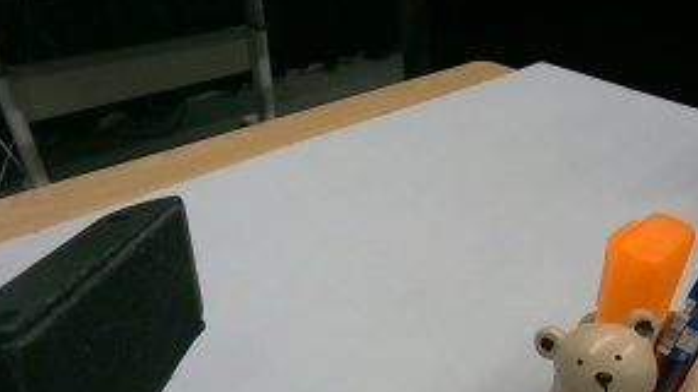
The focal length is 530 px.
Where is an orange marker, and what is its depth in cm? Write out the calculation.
Location: (647, 246)
Edge pixels: (606, 262), (678, 275)
Apparent size = √((678 - 606)² + (275 - 262)²) = 73 px
Physical size ≈ 2.2 cm
Distance from the camera = focal length × physical size / apparent size = 530 × 2.2 / 73 = 16.0 cm
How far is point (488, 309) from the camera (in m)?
0.31
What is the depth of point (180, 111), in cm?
201.8
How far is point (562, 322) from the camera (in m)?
0.30
